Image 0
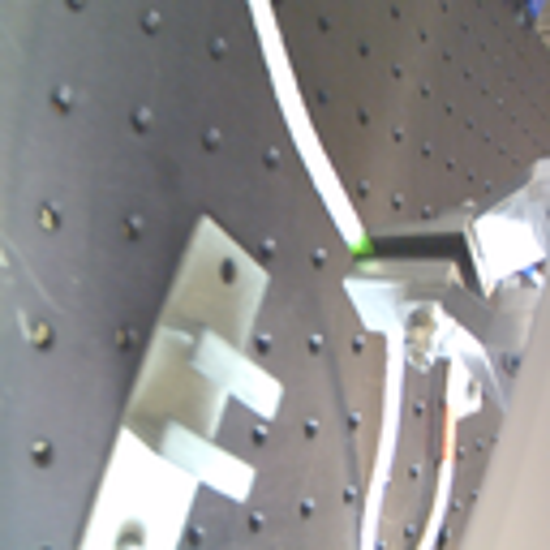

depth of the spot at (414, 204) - 220mm
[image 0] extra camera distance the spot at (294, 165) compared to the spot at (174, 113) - 30mm
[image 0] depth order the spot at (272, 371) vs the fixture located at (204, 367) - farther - the spot at (272, 371)
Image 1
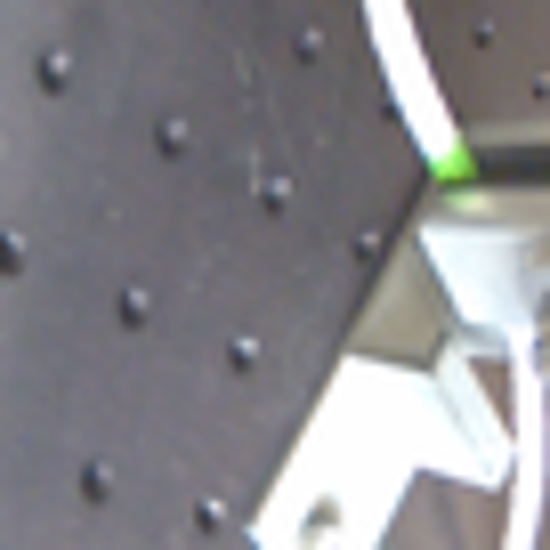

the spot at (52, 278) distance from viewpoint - 146mm
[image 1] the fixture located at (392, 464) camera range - 192mm
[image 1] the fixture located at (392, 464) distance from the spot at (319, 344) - 29mm
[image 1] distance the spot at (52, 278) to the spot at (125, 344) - 17mm
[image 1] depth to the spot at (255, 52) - 170mm
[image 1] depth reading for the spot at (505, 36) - 214mm
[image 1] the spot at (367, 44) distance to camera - 187mm
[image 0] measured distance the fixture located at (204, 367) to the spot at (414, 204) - 144mm
